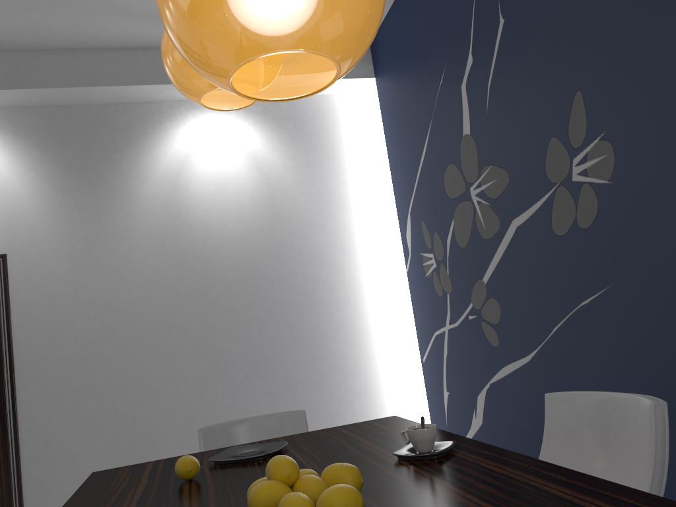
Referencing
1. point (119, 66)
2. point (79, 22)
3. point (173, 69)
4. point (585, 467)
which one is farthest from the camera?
point (119, 66)

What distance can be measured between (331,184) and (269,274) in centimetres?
95

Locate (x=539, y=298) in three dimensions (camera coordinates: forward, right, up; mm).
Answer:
(2949, 1016, -224)

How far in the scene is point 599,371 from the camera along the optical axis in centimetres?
257

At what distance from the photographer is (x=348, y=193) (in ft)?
16.5

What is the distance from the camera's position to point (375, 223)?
5.03 metres

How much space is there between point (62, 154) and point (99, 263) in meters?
0.90

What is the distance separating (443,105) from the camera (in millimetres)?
3747

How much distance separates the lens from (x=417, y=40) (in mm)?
4027

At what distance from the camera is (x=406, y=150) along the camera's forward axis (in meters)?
4.43

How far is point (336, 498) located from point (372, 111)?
451 cm

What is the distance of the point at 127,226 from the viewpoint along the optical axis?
14.9ft

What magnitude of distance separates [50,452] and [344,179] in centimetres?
307

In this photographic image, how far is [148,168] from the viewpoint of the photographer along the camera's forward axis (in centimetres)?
466

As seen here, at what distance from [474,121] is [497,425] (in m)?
1.81

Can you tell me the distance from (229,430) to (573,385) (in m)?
1.63

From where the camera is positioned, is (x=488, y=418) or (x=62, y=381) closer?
(x=488, y=418)

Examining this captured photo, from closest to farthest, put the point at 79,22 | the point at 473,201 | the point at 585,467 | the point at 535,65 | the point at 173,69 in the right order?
the point at 173,69 → the point at 585,467 → the point at 535,65 → the point at 473,201 → the point at 79,22

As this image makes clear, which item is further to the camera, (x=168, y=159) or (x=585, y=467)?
(x=168, y=159)

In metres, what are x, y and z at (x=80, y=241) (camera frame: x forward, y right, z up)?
(4.45, -1.95, 0.09)

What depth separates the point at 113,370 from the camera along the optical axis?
14.3 feet

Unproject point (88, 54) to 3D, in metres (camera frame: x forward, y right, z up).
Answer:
(4.40, -1.87, 1.50)

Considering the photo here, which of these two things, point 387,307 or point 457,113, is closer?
point 457,113
